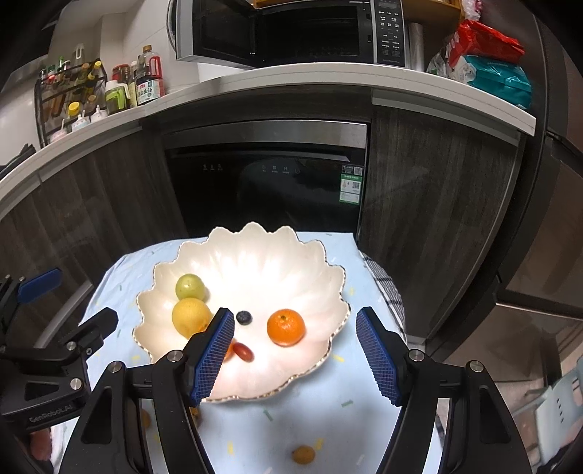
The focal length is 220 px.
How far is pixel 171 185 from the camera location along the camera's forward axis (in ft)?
2.117

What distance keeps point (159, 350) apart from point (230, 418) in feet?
0.393

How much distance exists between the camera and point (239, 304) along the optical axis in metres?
0.326

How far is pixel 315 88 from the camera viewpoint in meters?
0.344

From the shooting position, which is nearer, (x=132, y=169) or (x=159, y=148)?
(x=132, y=169)

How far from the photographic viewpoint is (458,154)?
1.024ft

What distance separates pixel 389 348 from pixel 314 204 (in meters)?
0.455

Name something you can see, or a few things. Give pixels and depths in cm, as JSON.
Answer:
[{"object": "red grape tomato", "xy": [243, 352], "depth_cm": 25.1}]

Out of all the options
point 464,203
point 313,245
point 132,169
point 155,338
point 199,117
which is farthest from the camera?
point 132,169

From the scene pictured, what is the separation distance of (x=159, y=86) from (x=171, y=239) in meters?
0.564

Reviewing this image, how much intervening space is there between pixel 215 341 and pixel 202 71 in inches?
35.44

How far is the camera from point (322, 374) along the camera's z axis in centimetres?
24.2

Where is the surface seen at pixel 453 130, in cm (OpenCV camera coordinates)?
(28.9, -21.9, 29.0)

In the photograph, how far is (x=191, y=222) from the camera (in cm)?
72.2

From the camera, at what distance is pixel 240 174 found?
0.531 metres

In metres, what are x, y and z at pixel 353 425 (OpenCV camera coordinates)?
(0.064, 0.190, 0.187)

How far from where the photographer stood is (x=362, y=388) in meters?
0.221

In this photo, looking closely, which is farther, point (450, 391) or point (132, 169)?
point (132, 169)
